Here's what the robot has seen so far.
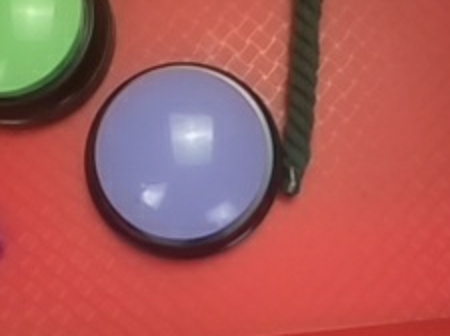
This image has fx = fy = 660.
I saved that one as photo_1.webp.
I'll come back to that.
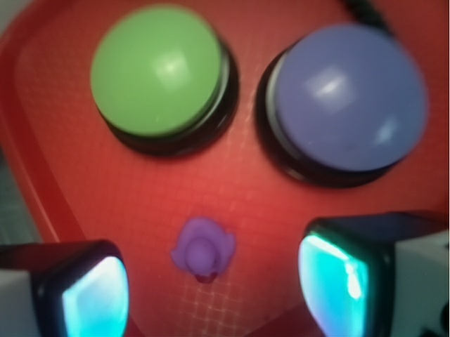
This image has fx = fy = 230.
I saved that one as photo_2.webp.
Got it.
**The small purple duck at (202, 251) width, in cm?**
3.2 centimetres

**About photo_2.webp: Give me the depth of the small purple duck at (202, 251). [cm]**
11.7 centimetres

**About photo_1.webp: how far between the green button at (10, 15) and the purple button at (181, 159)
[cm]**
9.4 centimetres

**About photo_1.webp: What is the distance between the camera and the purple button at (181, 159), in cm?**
27.4 centimetres

